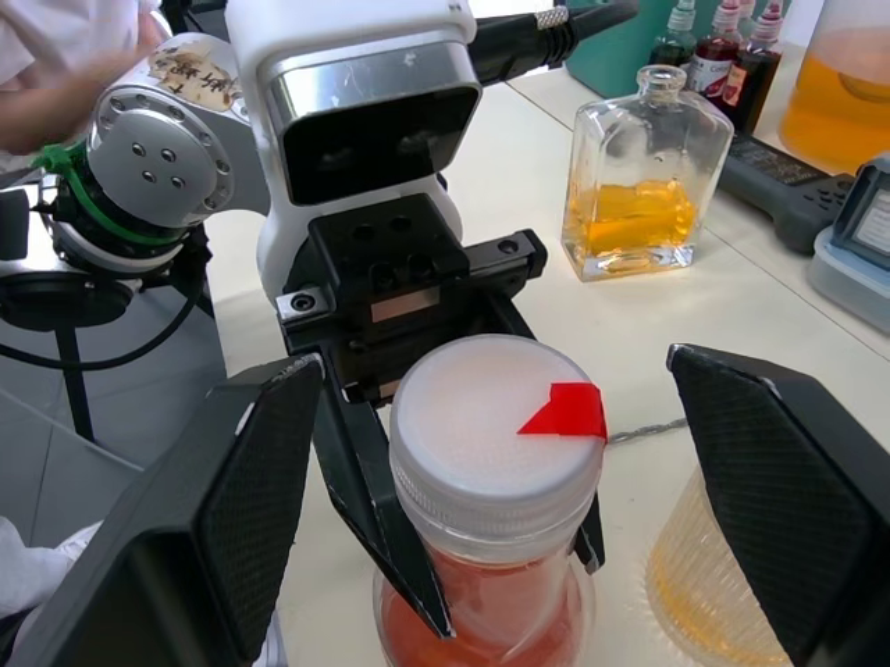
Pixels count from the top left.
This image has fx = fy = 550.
Q1. How much jaw opening does the white cap at (497, 435) require (millimeters)? Roughly is fine. Don't use digits.
A1. Thirty-nine millimetres

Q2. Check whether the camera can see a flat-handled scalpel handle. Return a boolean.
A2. False

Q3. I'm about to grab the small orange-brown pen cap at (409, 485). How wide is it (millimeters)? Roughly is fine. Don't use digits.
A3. Not in frame

